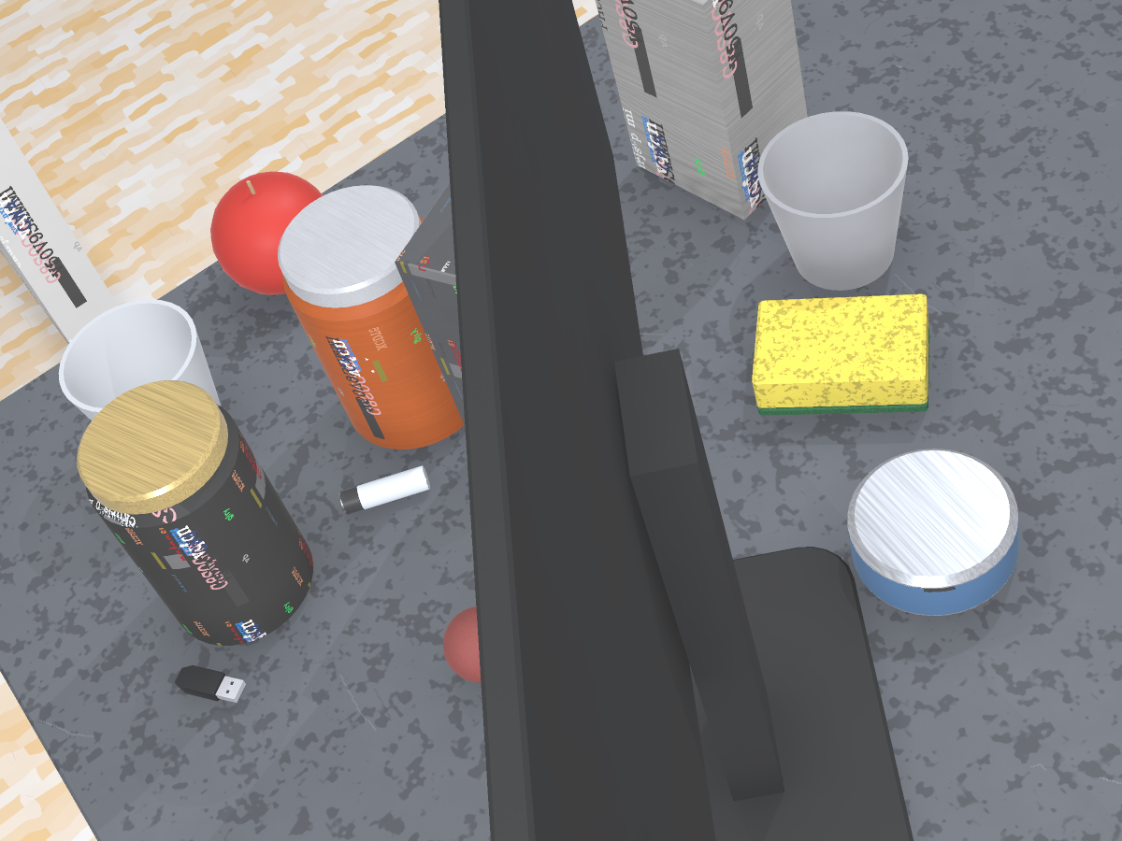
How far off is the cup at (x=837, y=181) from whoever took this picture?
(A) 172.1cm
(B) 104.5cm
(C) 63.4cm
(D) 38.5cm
(B) 104.5cm
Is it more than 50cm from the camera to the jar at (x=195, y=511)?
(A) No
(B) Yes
(B) Yes
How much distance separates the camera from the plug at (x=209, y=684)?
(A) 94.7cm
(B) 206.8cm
(A) 94.7cm
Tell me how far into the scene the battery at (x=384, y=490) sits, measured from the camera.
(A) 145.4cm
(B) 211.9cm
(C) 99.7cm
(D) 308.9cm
(C) 99.7cm
